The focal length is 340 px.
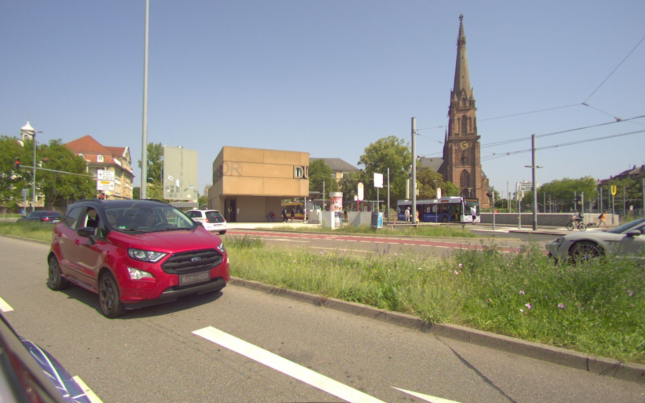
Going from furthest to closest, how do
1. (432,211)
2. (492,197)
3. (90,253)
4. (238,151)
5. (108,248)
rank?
(432,211)
(238,151)
(492,197)
(90,253)
(108,248)

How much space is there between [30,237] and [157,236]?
1561 cm

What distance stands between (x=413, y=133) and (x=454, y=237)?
7364 mm

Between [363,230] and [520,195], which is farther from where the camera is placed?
[520,195]

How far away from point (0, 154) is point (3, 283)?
98308mm

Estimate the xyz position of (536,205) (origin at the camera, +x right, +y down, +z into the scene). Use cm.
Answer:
(1661, 37, 2535)

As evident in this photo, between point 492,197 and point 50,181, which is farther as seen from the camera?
point 50,181

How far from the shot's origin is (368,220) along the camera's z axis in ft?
66.6

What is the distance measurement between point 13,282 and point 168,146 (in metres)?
5.05

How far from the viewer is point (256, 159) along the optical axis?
34515mm

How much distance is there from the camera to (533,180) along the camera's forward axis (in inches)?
1002

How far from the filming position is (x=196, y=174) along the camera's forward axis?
11.2 metres

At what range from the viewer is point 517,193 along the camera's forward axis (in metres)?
28.4

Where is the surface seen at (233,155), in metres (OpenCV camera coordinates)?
(-8.43, -4.36, 33.67)

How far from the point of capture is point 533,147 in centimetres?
2557

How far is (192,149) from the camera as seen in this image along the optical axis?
11.1m

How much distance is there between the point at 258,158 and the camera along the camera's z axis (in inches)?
1363

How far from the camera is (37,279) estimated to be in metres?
6.96

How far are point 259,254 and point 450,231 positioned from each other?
11.8m

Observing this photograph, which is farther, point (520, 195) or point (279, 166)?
point (279, 166)

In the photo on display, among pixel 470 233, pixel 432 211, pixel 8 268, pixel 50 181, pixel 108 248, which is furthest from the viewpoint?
pixel 50 181

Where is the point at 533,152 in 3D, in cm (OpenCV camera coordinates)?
(1645, -353, 2552)

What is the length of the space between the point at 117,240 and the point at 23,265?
21.5ft
